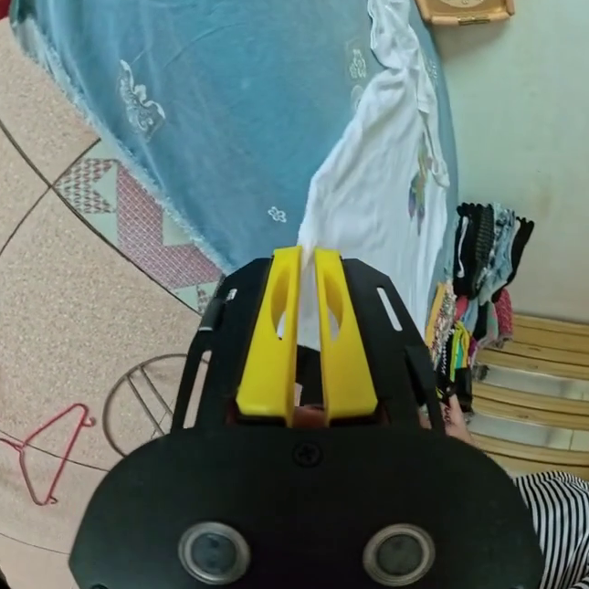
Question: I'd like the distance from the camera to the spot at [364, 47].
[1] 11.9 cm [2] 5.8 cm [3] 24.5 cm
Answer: 3

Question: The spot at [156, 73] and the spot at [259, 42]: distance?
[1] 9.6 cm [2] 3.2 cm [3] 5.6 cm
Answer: 1

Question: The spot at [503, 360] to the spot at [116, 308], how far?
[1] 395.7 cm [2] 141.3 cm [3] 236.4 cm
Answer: 3

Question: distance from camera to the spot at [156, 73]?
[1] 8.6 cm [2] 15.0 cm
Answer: 2

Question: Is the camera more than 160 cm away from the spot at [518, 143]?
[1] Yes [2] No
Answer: 2

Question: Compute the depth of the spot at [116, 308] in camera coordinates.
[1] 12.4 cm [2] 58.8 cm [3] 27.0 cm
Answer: 2

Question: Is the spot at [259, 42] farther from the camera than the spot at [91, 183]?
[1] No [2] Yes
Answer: 1

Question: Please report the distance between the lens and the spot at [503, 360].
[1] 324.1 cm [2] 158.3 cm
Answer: 2

